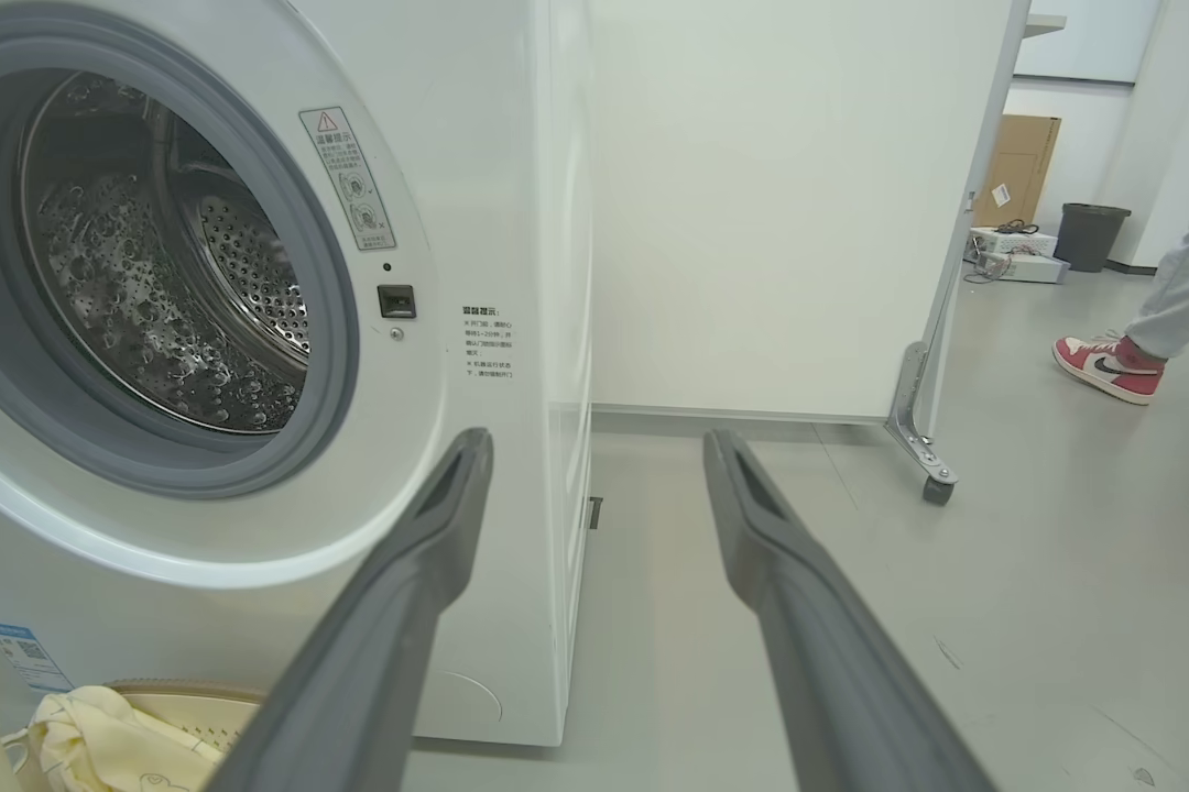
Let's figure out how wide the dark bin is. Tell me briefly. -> Around 242mm across.
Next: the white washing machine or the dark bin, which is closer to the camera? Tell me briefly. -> The white washing machine, by the look of it.
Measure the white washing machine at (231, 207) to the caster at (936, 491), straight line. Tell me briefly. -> Somewhere around 1135mm.
